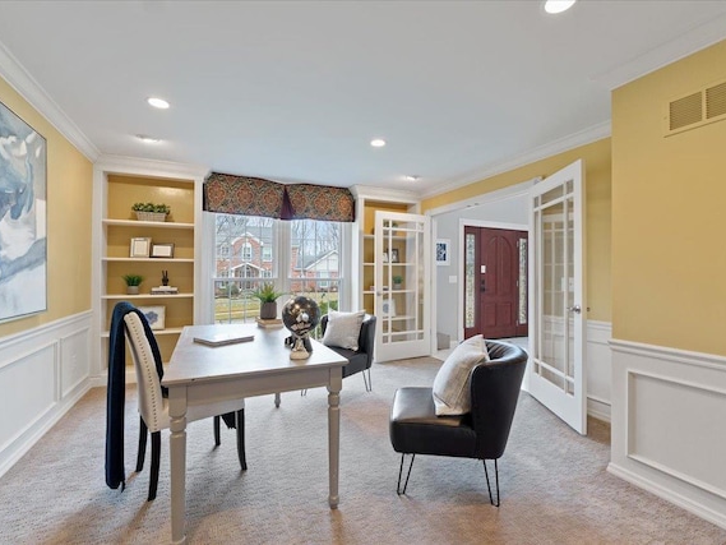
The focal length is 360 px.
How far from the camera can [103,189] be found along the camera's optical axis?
12.5 feet

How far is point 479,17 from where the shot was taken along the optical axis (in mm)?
1653

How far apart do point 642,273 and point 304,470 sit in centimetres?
231

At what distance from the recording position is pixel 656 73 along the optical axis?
1.94 meters

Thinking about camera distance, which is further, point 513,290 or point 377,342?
point 513,290

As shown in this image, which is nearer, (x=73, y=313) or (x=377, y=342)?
(x=73, y=313)

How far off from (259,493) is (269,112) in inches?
98.8

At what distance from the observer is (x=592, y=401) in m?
3.00

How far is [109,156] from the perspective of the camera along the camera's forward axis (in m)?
3.75

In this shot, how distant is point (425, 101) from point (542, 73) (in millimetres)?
742

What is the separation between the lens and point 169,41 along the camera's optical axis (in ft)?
6.21

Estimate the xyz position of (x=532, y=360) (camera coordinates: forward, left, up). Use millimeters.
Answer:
(3419, -1654, -857)

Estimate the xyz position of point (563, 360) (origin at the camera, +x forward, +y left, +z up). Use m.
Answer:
(2.88, -1.65, -0.72)

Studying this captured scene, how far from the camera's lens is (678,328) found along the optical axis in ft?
6.07

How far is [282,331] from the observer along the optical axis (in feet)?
8.90

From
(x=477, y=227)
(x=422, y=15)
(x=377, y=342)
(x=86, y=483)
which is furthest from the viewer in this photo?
(x=477, y=227)

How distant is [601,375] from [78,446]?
13.2 ft

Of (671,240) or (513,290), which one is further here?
(513,290)

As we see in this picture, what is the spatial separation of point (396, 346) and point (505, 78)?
140 inches

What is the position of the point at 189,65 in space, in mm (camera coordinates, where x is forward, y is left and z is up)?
(2104, 1005, 1202)

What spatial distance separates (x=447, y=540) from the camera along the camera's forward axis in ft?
5.27

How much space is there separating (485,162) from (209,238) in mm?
3339

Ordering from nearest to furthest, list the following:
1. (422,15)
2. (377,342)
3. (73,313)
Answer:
1. (422,15)
2. (73,313)
3. (377,342)
